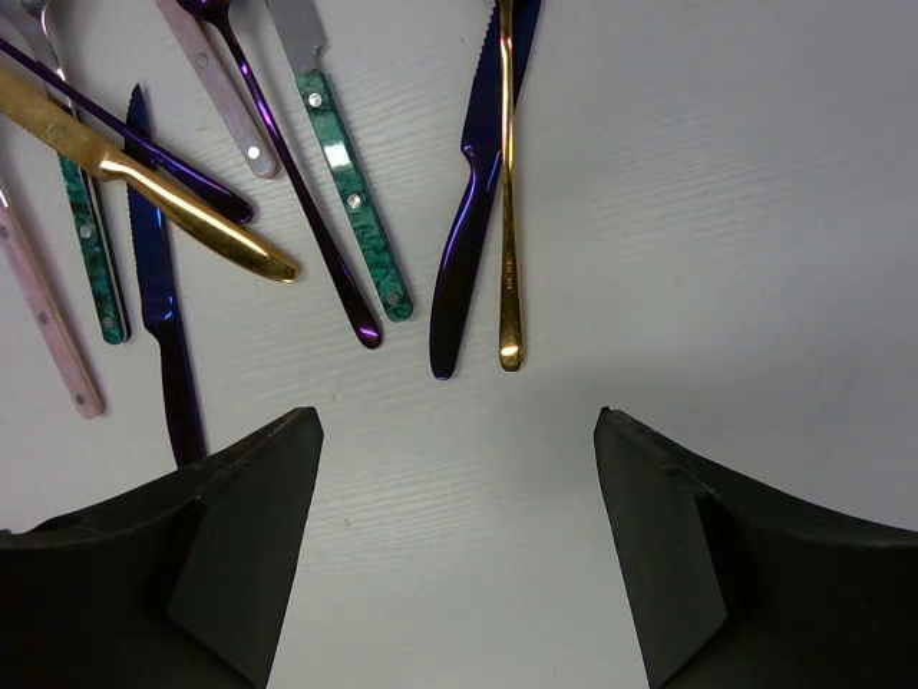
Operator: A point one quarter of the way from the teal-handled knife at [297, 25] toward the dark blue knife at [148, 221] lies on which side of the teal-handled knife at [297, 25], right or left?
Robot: left
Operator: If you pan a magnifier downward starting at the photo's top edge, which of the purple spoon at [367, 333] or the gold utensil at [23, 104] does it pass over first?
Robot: the gold utensil
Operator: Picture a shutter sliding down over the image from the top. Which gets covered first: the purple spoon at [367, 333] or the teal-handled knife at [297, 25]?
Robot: the teal-handled knife
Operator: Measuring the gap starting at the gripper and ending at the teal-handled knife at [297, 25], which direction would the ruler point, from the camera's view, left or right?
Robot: left
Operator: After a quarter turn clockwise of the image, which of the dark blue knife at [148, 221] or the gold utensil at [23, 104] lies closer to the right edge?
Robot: the gold utensil
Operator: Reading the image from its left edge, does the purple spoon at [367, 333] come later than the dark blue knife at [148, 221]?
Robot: yes
